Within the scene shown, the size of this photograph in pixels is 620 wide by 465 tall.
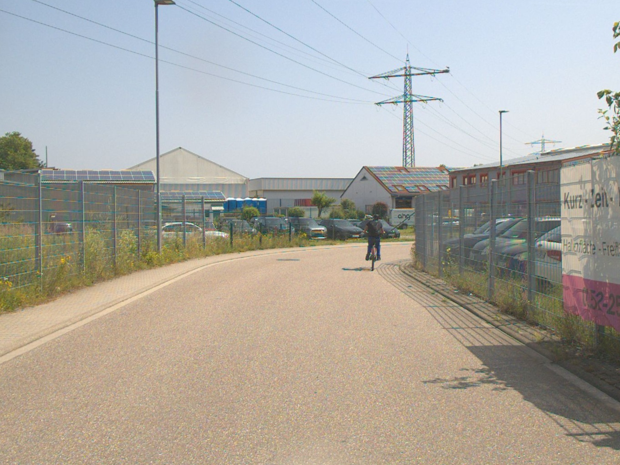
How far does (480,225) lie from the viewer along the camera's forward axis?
1393 centimetres

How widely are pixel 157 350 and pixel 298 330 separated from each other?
2.22m

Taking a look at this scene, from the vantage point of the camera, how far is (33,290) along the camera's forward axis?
41.1ft

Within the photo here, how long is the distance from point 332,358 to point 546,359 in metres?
2.32

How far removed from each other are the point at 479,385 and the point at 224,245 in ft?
75.4

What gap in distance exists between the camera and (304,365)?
24.5 feet

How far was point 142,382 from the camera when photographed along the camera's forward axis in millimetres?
6772

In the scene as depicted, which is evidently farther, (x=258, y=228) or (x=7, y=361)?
(x=258, y=228)

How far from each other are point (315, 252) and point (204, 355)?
22.5 meters

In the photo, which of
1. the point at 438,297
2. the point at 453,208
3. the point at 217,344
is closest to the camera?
the point at 217,344

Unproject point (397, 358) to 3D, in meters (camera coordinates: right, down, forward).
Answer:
(0.93, 1.29, 7.85)

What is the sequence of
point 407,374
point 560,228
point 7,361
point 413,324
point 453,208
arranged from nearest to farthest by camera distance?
point 407,374
point 7,361
point 560,228
point 413,324
point 453,208

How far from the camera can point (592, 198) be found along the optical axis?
320 inches

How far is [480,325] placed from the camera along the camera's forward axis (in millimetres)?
10347

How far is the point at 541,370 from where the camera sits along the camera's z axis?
24.1 ft

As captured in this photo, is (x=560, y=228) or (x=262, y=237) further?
(x=262, y=237)

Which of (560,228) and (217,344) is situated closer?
(217,344)

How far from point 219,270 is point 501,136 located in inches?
1190

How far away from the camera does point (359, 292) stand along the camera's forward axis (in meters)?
14.8

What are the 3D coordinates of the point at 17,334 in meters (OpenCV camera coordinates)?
(-3.54, 1.18, 9.05)

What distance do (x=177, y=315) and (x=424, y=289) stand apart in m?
6.10

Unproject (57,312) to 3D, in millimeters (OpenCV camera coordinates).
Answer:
(-3810, 1141, 11264)

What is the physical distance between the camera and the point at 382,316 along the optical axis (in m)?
11.2
